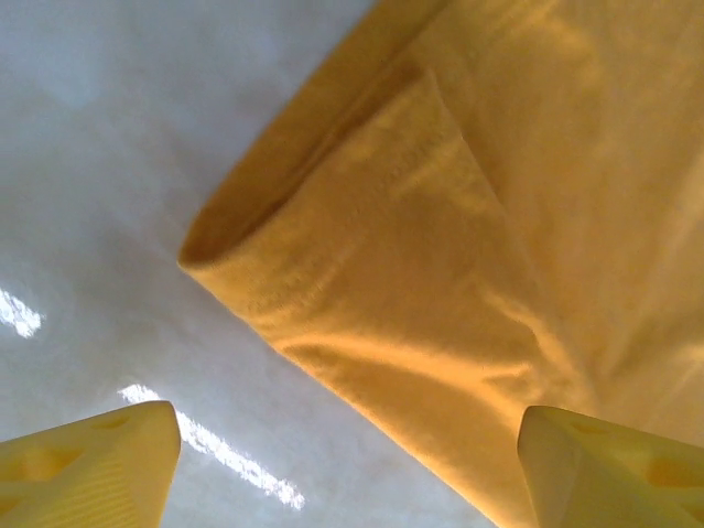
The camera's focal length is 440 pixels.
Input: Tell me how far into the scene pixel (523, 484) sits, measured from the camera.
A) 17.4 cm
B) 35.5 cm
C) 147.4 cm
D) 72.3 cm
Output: A)
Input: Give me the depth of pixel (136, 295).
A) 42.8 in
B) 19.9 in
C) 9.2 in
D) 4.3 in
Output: D)
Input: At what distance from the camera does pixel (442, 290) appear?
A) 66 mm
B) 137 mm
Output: B)
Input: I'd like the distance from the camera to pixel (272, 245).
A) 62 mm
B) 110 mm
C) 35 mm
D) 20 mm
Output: B)
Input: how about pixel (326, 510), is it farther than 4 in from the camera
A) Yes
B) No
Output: A)
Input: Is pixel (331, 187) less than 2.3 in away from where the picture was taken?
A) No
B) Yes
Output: A)
